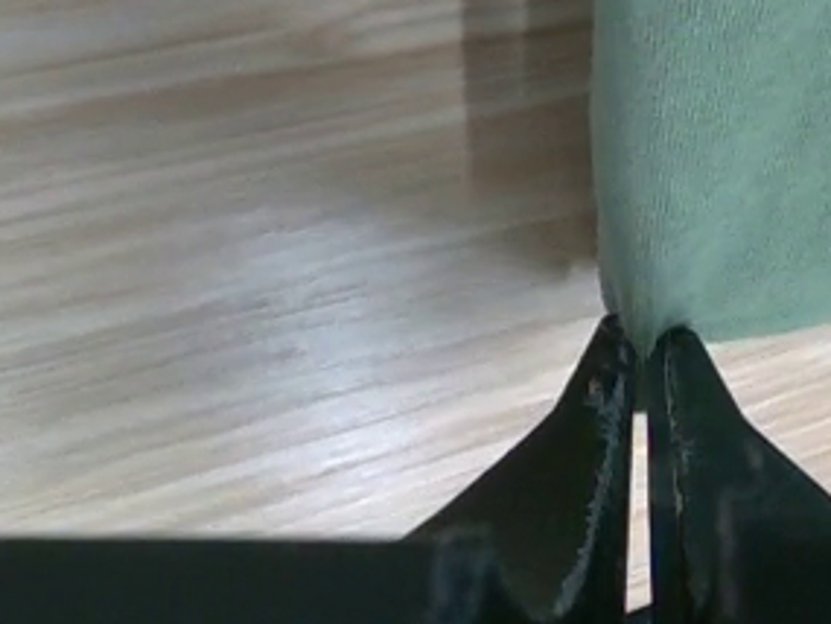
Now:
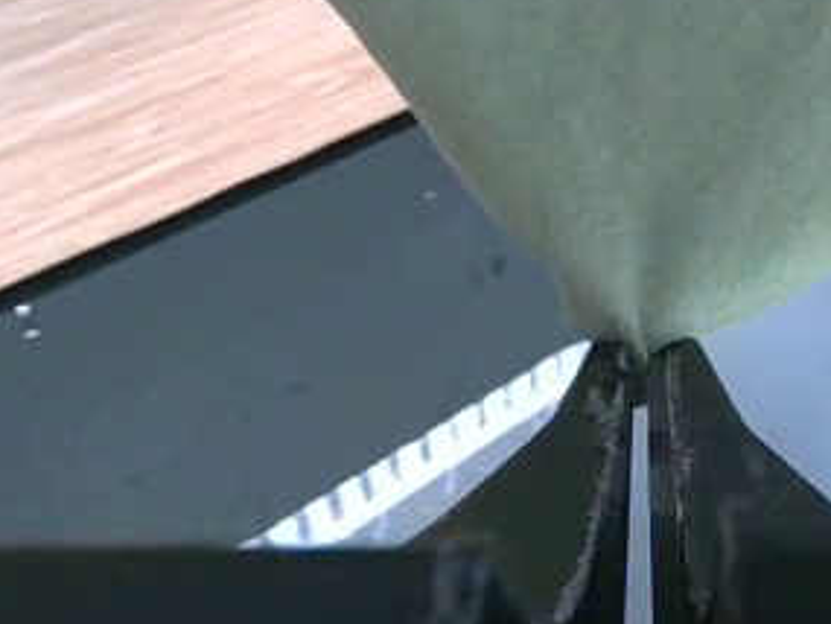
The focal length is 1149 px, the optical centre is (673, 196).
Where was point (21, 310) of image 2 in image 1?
out of view
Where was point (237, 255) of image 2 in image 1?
hidden
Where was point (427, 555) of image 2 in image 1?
on the gripper
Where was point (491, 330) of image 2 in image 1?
out of view
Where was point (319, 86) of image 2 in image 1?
out of view
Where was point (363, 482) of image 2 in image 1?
out of view
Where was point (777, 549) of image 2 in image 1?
on the gripper
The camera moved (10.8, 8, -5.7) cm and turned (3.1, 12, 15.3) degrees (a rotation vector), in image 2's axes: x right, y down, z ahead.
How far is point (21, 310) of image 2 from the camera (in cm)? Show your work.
Same point in image 1: out of view, so can't triangulate
Depth ≈ 25.5 cm
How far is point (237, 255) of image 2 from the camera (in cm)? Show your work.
Same point in image 1: hidden, so can't triangulate
Depth ≈ 28.9 cm
